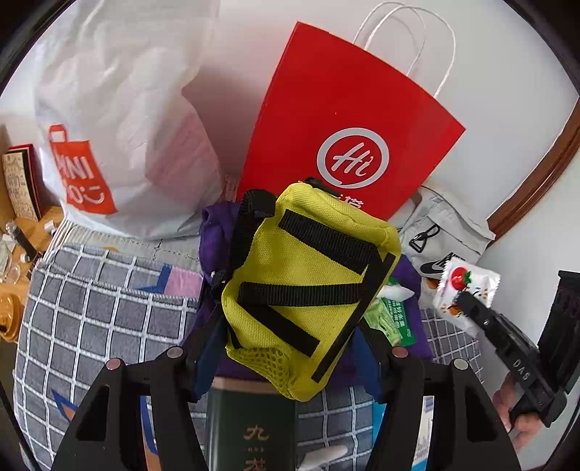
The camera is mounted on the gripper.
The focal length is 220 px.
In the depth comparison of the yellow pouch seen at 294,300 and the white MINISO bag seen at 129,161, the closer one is the yellow pouch.
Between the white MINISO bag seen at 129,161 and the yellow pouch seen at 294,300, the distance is 15.0cm.
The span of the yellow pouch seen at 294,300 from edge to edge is 6.7cm.
